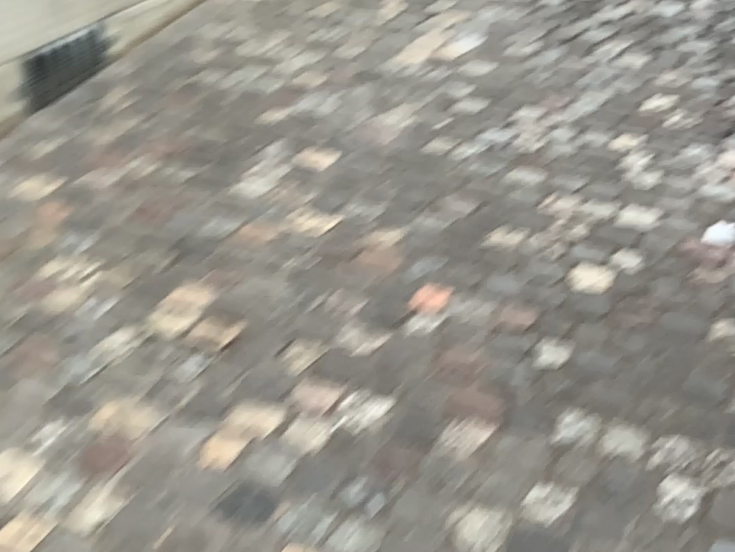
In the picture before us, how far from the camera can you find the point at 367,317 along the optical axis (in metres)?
2.32

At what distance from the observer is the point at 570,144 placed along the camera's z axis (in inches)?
116

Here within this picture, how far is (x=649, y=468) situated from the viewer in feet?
6.27

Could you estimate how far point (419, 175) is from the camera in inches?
111

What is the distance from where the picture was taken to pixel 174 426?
2.06 metres

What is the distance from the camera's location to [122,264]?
2.52m

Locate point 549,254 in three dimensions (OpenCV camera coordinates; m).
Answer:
(0.42, -0.05, 2.50)

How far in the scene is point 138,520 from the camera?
186 centimetres

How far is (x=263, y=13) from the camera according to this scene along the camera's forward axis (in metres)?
3.93

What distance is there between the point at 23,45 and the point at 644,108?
1.76 meters

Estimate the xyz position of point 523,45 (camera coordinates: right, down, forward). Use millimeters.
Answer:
(505, -743, 3552)

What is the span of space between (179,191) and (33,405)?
835 mm

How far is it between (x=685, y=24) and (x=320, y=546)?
2545mm

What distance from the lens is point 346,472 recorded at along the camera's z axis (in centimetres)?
194

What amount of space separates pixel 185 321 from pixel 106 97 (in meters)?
1.25

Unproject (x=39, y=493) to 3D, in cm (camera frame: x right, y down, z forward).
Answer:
(-56, 37, 192)
